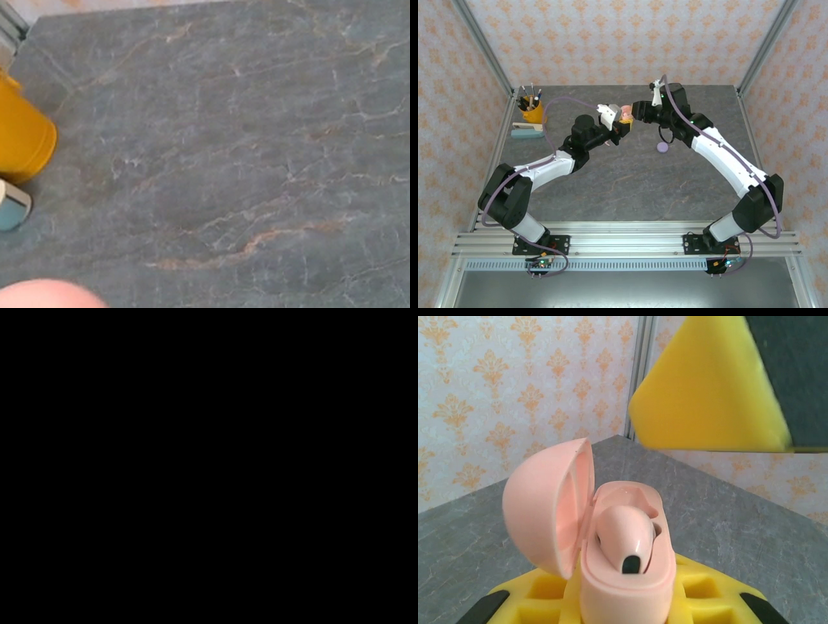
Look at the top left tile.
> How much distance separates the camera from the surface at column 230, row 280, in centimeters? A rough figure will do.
41 centimetres, roughly.
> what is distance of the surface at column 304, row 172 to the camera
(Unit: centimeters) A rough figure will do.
The surface at column 304, row 172 sits about 44 centimetres away.
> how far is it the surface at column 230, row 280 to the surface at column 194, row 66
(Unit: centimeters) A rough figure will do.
It's about 25 centimetres.
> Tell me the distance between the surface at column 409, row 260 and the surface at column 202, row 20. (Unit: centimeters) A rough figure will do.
Close to 36 centimetres.
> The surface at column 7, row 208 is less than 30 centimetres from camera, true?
no
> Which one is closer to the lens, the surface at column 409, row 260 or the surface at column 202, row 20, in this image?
I'd say the surface at column 409, row 260.
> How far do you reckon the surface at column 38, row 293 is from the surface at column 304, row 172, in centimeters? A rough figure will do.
It's about 35 centimetres.
